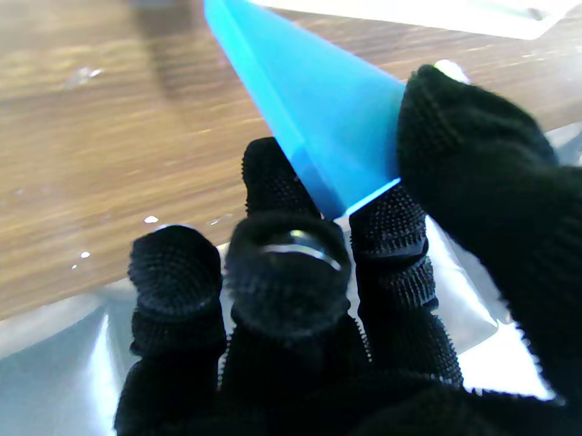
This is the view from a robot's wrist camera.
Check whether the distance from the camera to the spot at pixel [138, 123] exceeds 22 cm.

Nope

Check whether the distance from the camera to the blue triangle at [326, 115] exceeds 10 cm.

Nope

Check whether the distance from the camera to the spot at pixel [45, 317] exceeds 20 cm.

Yep

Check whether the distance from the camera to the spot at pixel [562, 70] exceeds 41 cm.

Nope

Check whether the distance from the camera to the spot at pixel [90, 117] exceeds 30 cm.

Nope

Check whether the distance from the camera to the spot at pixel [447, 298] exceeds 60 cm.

Nope

